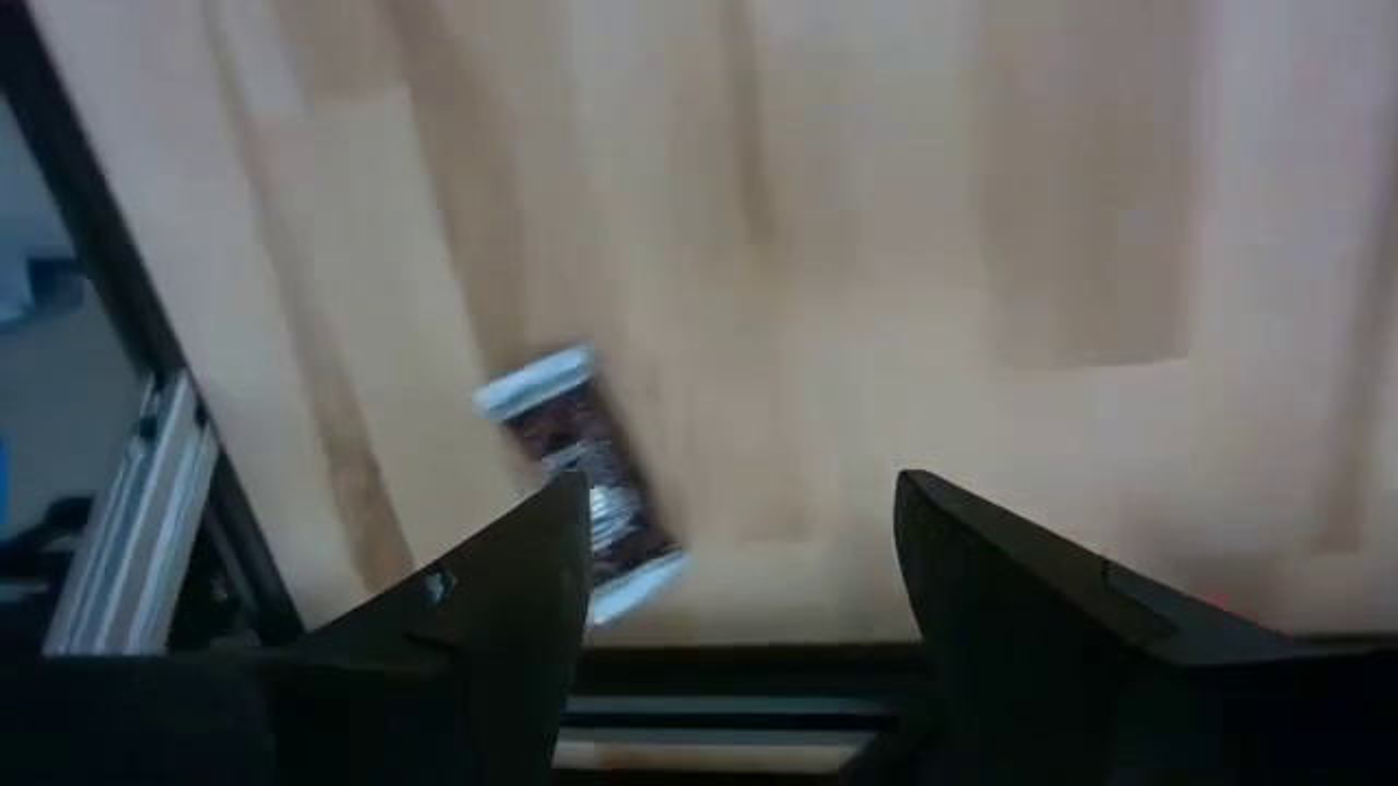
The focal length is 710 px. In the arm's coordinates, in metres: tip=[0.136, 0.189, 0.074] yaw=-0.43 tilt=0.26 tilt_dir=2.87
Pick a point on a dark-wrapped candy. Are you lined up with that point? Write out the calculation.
Dark-wrapped candy: pixel (606, 459)
Where the gripper would land: (816, 342)
Offset right in the picture ~ -0.054 m
Offset up in the picture ~ -0.034 m
Picture right, in the arm's axes = (cos(yaw), sin(yaw)) = (cos(-0.43), sin(-0.43)) = (0.909, -0.417)
Picture up, in the arm's axes = (-sin(yaw), cos(yaw)) = (0.417, 0.909)
Move = offset right * picture right + offset up * picture up = -0.054 * (0.909, -0.417) + (-0.034) * (0.417, 0.909) = (-0.063, -0.008) m
Goal = tip + move = (0.136, 0.189) + (-0.063, -0.008) = (0.073, 0.181) m
Length of the move = sqrt((-0.063)**2 + (-0.008)**2) = 0.064 m
Lined up (within 0.02 m)? 0.064 >= 0.02, so no
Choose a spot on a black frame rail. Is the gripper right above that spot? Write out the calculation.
Black frame rail: pixel (103, 245)
Where the gripper would land: (816, 342)
Offset right in the picture ~ -0.204 m
Offset up in the picture ~ 0.018 m
Picture right, in the arm's axes = (cos(yaw), sin(yaw)) = (cos(-0.43), sin(-0.43)) = (0.909, -0.417)
Picture up, in the arm's axes = (-sin(yaw), cos(yaw)) = (0.417, 0.909)
Move = offset right * picture right + offset up * picture up = -0.204 * (0.909, -0.417) + 0.018 * (0.417, 0.909) = (-0.178, 0.101) m
Goal = tip + move = (0.136, 0.189) + (-0.178, 0.101) = (-0.042, 0.290) m
Length of the move = sqrt((-0.178)**2 + 0.101**2) = 0.205 m
Lined up (within 0.02 m)? 0.205 >= 0.02, so no
